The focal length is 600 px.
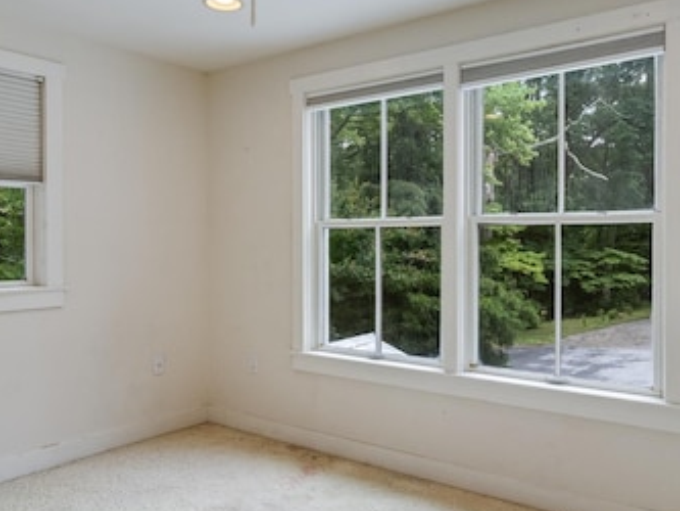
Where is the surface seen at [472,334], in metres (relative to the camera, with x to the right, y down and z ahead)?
(0.71, 0.42, 3.17)

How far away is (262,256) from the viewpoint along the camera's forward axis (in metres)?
3.97

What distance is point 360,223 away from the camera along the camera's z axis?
11.8 feet

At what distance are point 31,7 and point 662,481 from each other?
3767mm

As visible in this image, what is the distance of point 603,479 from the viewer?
2.66m

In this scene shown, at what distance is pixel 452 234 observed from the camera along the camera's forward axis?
3.12 meters

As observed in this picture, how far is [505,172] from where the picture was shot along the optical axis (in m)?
3.06

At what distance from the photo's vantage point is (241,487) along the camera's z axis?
3130 millimetres

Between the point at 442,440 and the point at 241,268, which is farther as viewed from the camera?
the point at 241,268

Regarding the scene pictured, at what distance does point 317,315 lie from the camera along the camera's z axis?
383cm

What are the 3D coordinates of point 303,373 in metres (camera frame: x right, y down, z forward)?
(-0.23, 0.74, 3.77)

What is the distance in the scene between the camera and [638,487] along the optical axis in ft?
8.44

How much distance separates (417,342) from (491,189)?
0.96 metres

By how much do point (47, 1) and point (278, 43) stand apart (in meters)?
1.25

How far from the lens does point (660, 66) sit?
2.54m

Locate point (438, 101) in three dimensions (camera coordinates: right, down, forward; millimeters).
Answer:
(540, -843, 3248)

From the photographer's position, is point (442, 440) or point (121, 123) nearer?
point (442, 440)

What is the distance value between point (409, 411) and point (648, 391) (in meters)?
1.22

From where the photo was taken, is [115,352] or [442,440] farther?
[115,352]

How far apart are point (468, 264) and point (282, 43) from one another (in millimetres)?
1755

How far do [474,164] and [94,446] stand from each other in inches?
109
